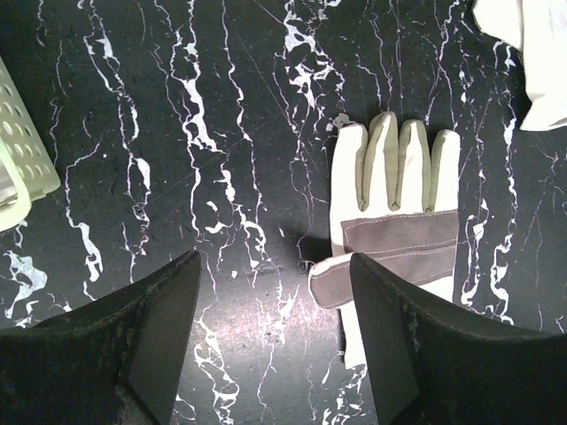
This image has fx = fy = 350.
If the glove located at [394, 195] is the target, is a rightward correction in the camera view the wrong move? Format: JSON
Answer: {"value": "no"}
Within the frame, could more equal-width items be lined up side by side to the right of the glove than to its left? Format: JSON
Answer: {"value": "no"}
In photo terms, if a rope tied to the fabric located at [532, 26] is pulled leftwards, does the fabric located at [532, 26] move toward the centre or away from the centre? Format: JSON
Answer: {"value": "toward the centre"}
